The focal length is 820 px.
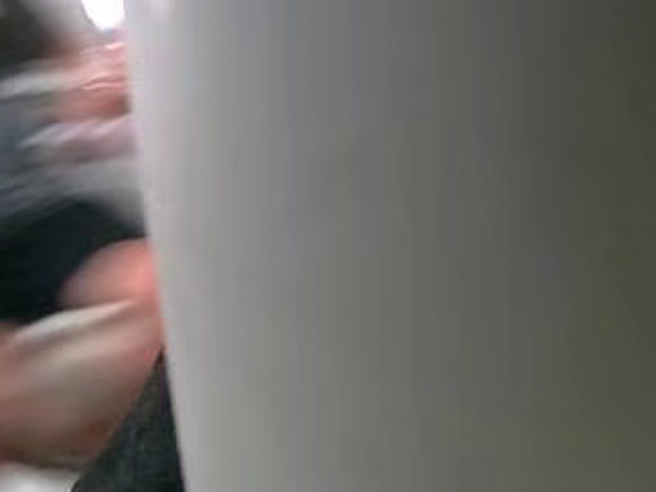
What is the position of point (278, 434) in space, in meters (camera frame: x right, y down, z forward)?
(-0.003, 0.013, 0.057)

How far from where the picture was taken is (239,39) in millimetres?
47

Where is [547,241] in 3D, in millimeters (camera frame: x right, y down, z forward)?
(12, 0, 45)

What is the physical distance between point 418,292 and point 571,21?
0.057 feet

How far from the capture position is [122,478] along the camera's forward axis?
0.219 feet

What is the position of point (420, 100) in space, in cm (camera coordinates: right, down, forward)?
(0.5, -0.8, 4.3)

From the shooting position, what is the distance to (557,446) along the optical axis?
0.050 metres

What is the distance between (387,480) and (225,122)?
0.025m

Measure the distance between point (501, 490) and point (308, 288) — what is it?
0.018 m

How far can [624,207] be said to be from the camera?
43 millimetres

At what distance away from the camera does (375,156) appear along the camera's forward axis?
45 mm

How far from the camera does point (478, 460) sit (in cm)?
5.1

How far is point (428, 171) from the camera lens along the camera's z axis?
0.145 feet

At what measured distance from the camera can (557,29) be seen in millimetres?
40

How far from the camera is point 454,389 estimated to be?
0.162 feet
